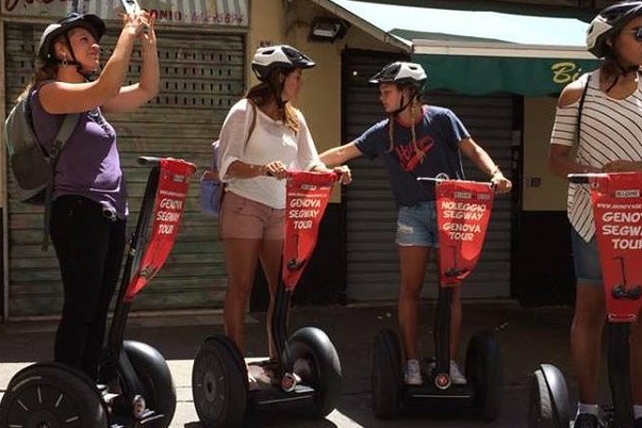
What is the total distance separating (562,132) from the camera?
3870mm

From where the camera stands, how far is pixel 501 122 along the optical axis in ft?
29.0

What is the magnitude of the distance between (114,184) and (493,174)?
2.04m

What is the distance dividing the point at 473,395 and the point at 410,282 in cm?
70

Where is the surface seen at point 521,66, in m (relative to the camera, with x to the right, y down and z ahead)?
(1.45, -1.07, 6.16)

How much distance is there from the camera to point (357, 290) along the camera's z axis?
27.9ft

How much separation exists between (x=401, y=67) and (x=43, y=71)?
193 centimetres

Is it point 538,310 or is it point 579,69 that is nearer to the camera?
point 579,69

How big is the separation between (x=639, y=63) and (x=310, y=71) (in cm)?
461

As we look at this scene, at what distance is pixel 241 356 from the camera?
4.38m

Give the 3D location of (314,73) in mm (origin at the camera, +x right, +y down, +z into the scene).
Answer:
(-60, -1321, 8027)

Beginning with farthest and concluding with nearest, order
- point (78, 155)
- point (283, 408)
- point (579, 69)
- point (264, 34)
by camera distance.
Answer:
1. point (264, 34)
2. point (579, 69)
3. point (283, 408)
4. point (78, 155)

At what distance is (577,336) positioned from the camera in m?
3.77

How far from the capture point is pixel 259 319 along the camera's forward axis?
7754 millimetres

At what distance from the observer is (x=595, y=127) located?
3.78m

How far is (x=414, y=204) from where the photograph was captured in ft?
15.6

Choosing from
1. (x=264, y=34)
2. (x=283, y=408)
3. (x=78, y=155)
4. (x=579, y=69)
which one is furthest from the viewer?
(x=264, y=34)

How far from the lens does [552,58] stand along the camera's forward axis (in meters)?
6.17

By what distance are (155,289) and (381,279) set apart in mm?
2233

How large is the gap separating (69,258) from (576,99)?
2.33 meters

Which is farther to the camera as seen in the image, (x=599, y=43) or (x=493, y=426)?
(x=493, y=426)

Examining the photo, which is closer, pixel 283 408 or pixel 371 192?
pixel 283 408

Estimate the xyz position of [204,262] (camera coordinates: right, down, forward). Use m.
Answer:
(-1.09, 0.45, 7.99)
